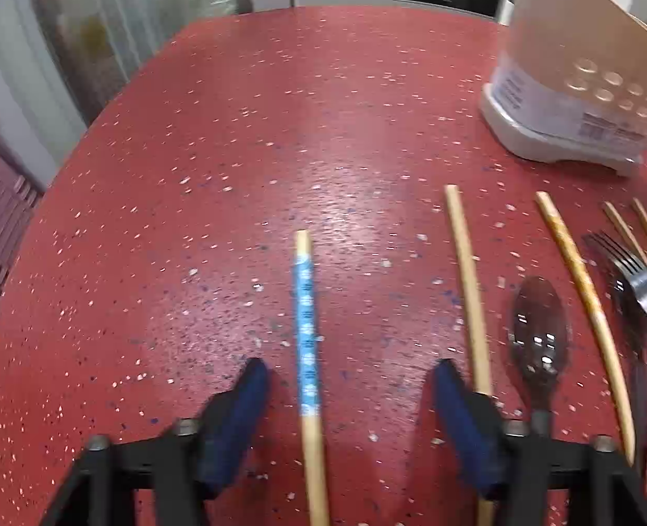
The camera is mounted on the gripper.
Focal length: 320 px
**Question:** distance from camera to pixel (358, 78)? I need it in cm.
**Answer:** 24.0 centimeters

**Question:** What's the camera's distance to the red speckled table at pixel (243, 158)? I need it in cm. Don't guess: give "None" if it isn't shown.
**Answer:** 19.6 centimeters

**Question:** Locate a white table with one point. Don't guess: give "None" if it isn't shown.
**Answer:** None

